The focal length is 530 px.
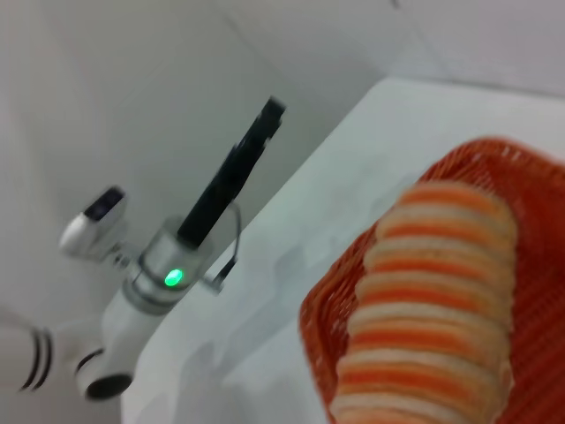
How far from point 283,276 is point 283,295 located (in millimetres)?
30

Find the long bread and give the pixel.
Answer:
[433,310]

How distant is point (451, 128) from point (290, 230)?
0.246m

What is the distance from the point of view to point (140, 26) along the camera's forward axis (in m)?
1.009

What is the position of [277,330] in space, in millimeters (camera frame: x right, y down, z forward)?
(-12, 133, 605)

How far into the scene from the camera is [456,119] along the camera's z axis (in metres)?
0.582

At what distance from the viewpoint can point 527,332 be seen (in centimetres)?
37.7

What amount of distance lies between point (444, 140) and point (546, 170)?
255 millimetres

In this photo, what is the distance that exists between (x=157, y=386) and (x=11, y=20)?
679 millimetres

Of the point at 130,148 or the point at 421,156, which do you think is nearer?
the point at 421,156

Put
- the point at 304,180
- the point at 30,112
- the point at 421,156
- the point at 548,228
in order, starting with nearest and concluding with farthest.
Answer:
the point at 548,228
the point at 421,156
the point at 304,180
the point at 30,112

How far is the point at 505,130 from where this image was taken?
0.510 meters

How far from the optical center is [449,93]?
0.609 meters

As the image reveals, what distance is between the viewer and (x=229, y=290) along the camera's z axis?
0.742m

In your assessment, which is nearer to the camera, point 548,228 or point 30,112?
point 548,228

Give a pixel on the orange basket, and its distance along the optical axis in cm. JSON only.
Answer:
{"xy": [322, 328], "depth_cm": 44.7}

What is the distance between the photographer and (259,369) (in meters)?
0.592

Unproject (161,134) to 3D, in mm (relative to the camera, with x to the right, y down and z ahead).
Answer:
(-262, -162, 1104)

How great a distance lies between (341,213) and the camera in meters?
0.648
